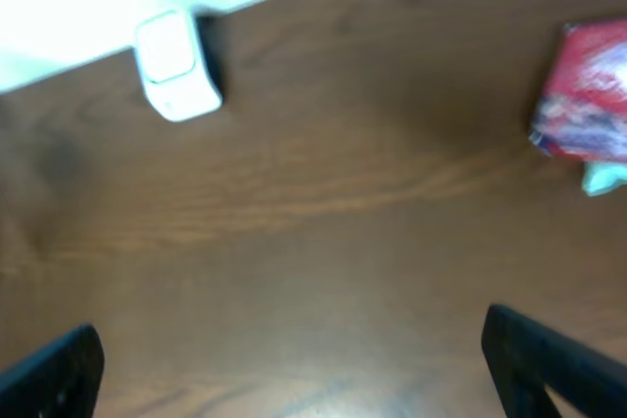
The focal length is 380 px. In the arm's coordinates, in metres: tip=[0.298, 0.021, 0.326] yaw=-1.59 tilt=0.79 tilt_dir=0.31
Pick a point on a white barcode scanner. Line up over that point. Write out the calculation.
White barcode scanner: pixel (182, 92)
Going straight down, the gripper lands at: (377, 332)
Gap right in the image ≈ -0.220 m
Gap up in the image ≈ 0.292 m
Image right, in the arm's axes = (cos(yaw), sin(yaw)) = (cos(-1.59), sin(-1.59)) = (-0.019, -1.000)
Image up, in the arm's axes = (-sin(yaw), cos(yaw)) = (1.000, -0.019)
Move = gap right * image right + gap up * image up = -0.220 * (-0.019, -1.000) + 0.292 * (1.000, -0.019) = (0.296, 0.214) m
Goal = tip + move = (0.298, 0.021) + (0.296, 0.214) = (0.594, 0.235) m
Length of the move = sqrt(0.296^2 + 0.214^2) = 0.365 m
Lined up before the move (within 0.02 m)? 0.365 >= 0.02, so no
